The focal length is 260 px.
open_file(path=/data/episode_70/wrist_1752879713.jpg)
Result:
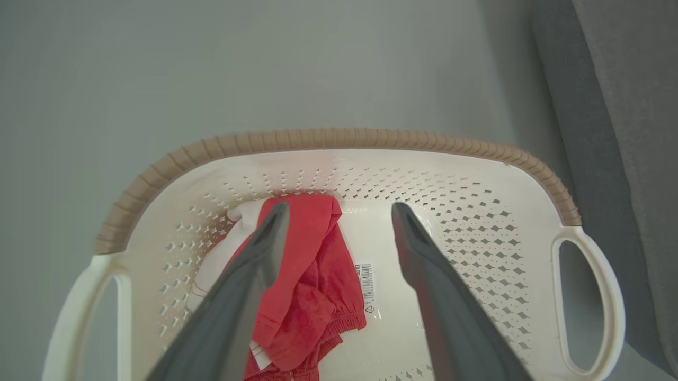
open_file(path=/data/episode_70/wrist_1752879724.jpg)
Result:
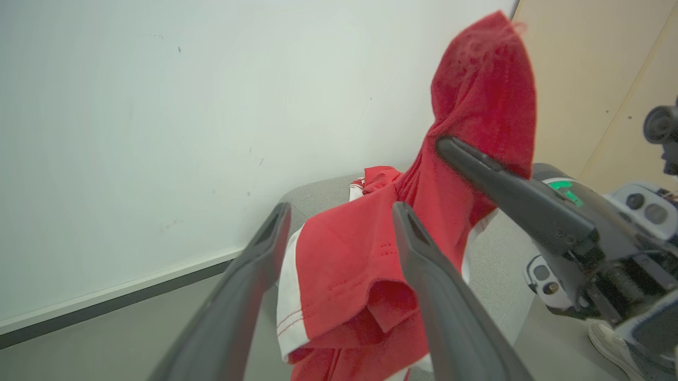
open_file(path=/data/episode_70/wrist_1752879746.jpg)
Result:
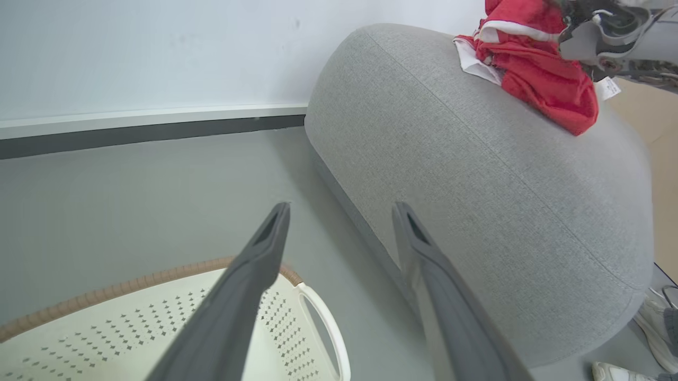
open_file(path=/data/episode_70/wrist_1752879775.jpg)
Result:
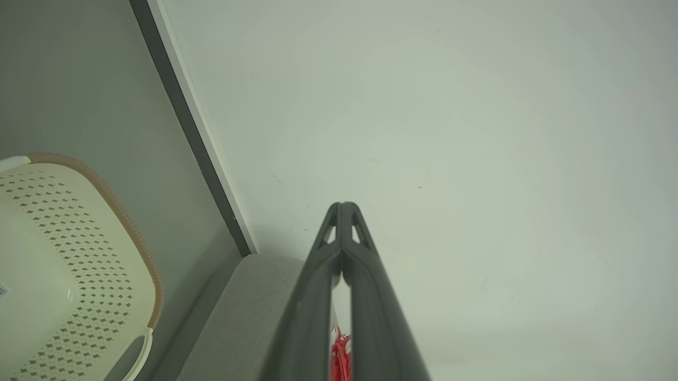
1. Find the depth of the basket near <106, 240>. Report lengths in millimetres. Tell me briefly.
345 millimetres.
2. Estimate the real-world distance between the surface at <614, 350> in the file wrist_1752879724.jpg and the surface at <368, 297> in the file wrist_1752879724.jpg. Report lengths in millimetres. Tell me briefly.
Estimated: 1196 millimetres.
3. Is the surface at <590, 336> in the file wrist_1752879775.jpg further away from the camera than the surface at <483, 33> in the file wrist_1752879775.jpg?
Yes
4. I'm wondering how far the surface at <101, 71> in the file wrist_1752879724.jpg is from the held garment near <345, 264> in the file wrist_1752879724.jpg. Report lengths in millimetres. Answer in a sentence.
That's roughly 536 millimetres.
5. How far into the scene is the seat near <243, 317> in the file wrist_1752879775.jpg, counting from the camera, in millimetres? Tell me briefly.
Estimated at 589 millimetres.
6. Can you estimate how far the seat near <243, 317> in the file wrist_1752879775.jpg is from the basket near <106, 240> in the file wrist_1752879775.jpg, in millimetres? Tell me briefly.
About 342 millimetres.
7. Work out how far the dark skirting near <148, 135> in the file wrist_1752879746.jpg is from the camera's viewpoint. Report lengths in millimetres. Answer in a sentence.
That's 471 millimetres.
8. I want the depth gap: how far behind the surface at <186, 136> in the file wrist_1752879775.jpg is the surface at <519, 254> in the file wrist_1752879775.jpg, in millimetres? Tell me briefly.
Around 122 millimetres deeper.
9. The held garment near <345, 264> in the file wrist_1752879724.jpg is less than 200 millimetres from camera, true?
Yes
